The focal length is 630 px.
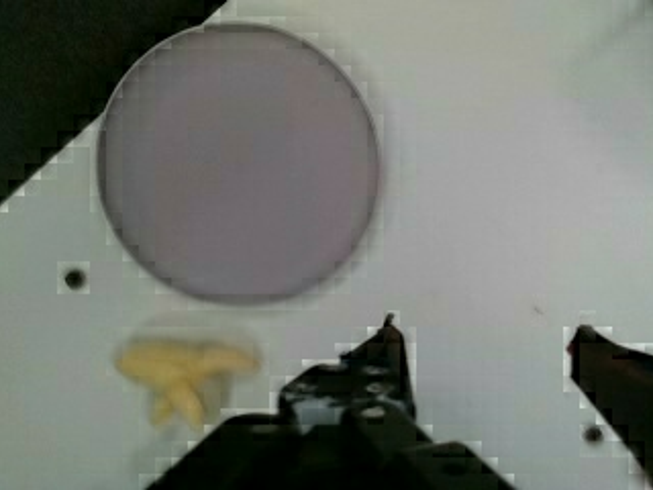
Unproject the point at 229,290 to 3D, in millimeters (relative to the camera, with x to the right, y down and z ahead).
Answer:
(-80, 38, 532)

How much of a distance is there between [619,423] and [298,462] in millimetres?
91

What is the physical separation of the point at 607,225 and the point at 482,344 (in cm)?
14.9

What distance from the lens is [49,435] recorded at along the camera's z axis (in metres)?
0.545

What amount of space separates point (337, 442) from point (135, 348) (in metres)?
0.468

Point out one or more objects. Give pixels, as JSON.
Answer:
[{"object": "round pale lilac plate", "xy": [237, 160]}]

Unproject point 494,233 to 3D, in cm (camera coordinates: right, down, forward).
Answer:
(14.5, -1.0, 53.6)

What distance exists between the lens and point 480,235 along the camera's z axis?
53.6 centimetres

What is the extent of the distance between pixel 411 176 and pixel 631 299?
0.713 feet

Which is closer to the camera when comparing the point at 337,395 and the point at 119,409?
the point at 337,395

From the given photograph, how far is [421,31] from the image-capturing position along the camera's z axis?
53.8 centimetres

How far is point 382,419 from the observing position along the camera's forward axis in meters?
0.109

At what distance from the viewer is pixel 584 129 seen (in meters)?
0.533

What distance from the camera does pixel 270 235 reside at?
0.530 metres

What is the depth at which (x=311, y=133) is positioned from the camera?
1.730 ft

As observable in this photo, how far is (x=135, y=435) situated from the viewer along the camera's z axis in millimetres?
543

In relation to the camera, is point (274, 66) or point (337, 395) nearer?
point (337, 395)
